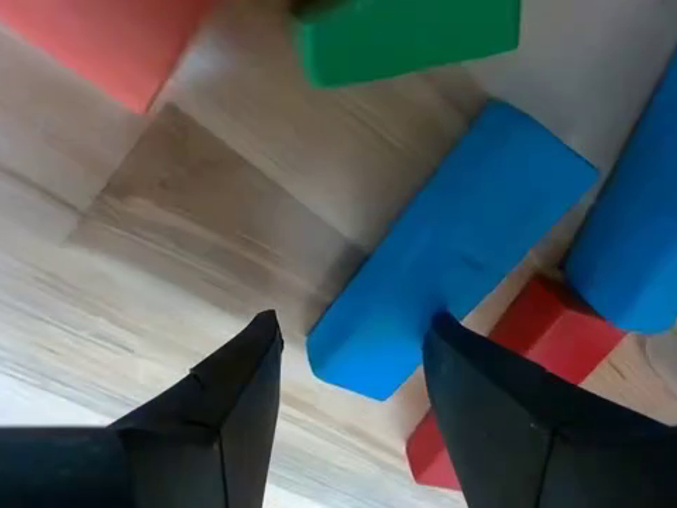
What gripper opening do I need for the blue bar?
(a) 11.8 centimetres (b) 2.9 centimetres (c) 5.9 centimetres (d) 1.5 centimetres
Answer: b
Please estimate the real-world length of the blue bar, taking its longest visible dimension.
(a) 7.7 centimetres (b) 11.9 centimetres
Answer: a
How far does the red block lie from the point of view of this shot?
(a) 6.7 centimetres (b) 11.8 centimetres
Answer: b
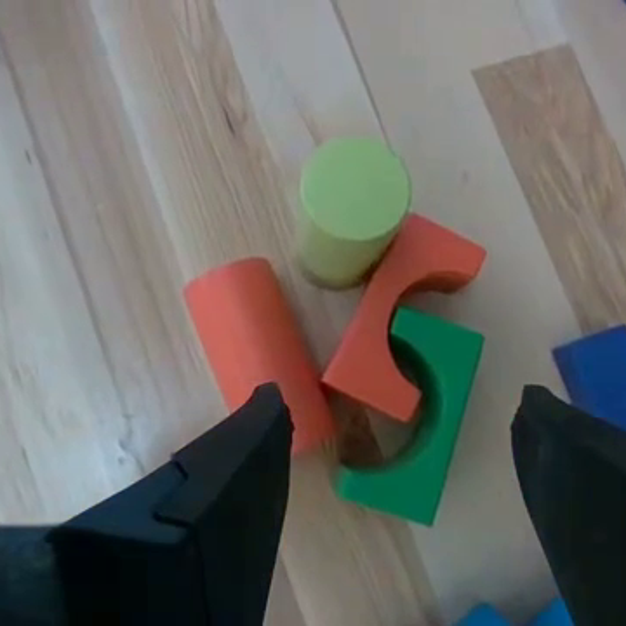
What gripper opening do I need for the light green cylinder near (352, 199)?
(a) 2.9 centimetres (b) 1.8 centimetres
Answer: a
How far does the blue block lie from the point of view of this shot?
(a) 1.8 centimetres (b) 4.0 centimetres (c) 19.4 centimetres (d) 8.8 centimetres
Answer: c
